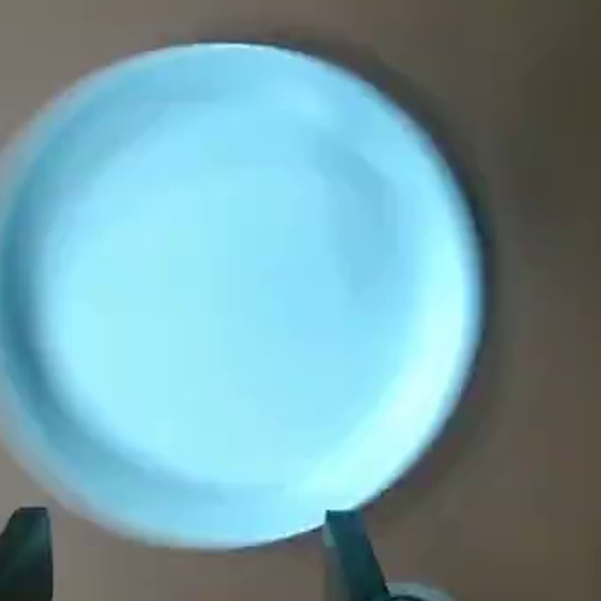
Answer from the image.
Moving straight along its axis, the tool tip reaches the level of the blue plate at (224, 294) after 12cm.
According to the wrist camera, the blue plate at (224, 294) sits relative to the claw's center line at 4cm up.
